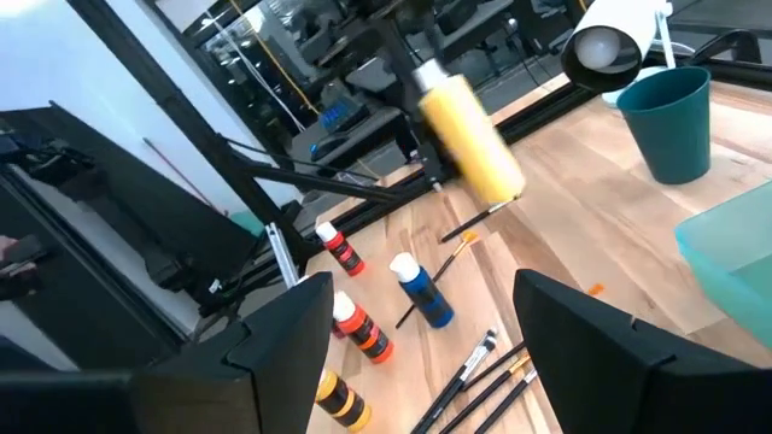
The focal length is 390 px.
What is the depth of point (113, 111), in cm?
311.1
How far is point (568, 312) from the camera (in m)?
0.079
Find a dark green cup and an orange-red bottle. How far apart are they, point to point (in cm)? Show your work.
Dark green cup: pixel (655, 116), depth ≈ 38.8 cm
Orange-red bottle: pixel (357, 326), depth ≈ 44.5 cm
Gap in the image plane ≈ 37.9 cm
Depth gap = 44.5 - 38.8 = 5.7 cm
Straight-line distance = √(gap in the image plane² + depth gap²) = √(37.9² + 5.7²) = 38.3 cm
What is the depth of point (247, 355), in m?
0.061
